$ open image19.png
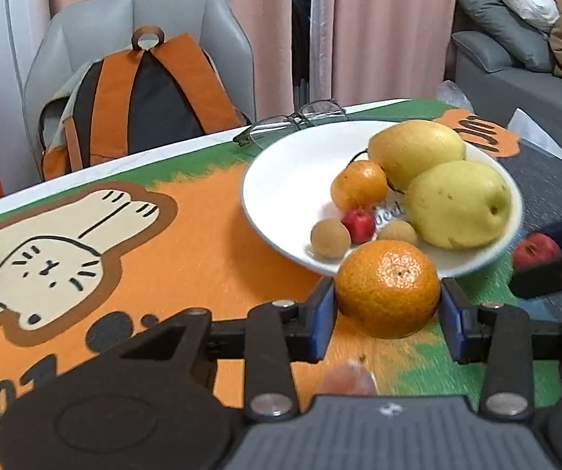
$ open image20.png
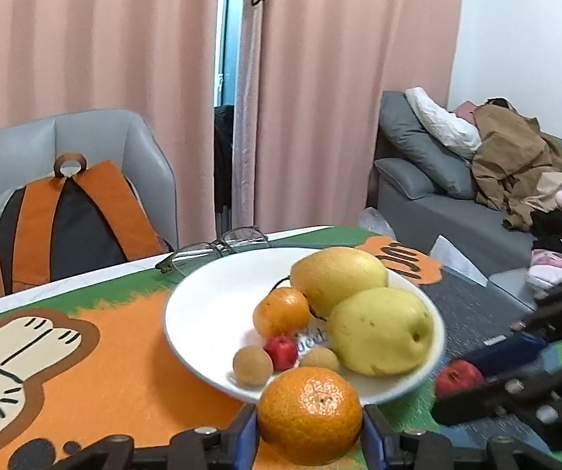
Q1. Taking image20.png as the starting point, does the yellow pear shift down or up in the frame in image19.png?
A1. up

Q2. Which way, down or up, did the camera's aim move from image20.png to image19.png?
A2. down

